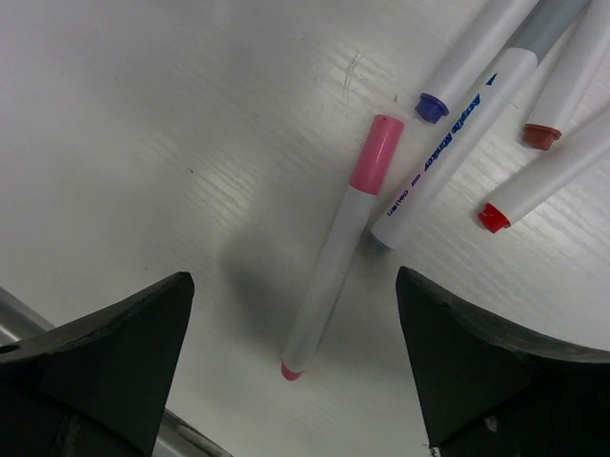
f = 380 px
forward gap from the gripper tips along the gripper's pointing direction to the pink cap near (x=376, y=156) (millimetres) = 38
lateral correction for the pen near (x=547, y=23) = right
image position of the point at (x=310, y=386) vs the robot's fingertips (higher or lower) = lower
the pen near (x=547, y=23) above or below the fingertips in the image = above
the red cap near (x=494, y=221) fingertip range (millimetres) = 83
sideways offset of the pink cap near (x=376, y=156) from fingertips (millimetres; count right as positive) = 33
